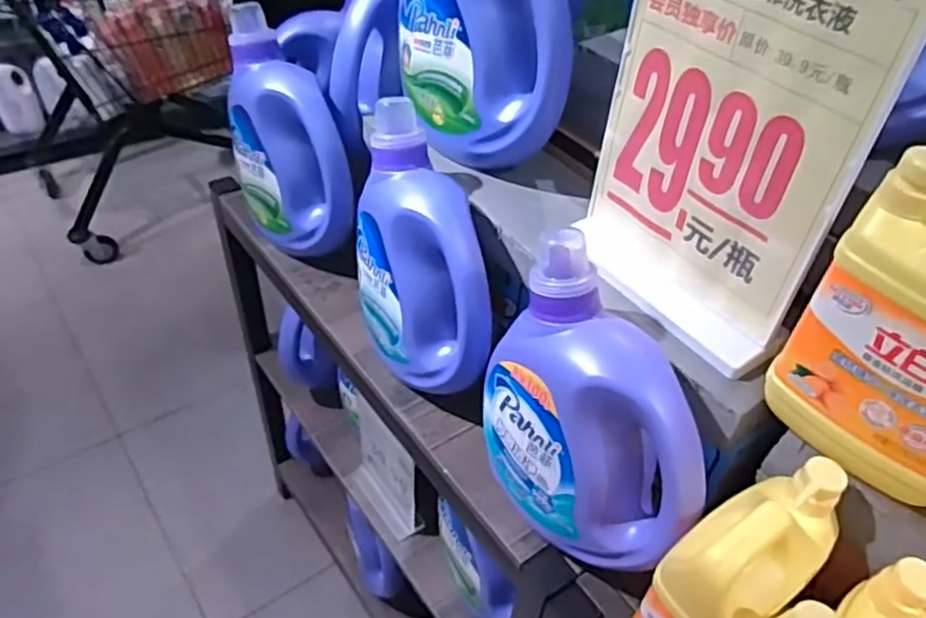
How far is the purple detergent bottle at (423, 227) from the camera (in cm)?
71.5
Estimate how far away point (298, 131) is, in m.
0.82
